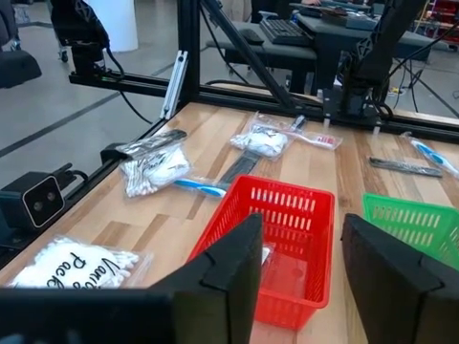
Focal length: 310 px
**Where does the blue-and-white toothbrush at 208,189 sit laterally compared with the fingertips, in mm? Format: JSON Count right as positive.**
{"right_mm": -97}

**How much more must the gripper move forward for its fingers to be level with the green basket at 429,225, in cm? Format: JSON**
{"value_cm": 21.7}

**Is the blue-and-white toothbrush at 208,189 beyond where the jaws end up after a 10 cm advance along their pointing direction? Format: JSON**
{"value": true}

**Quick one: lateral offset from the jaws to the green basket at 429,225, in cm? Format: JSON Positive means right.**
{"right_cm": 16.8}

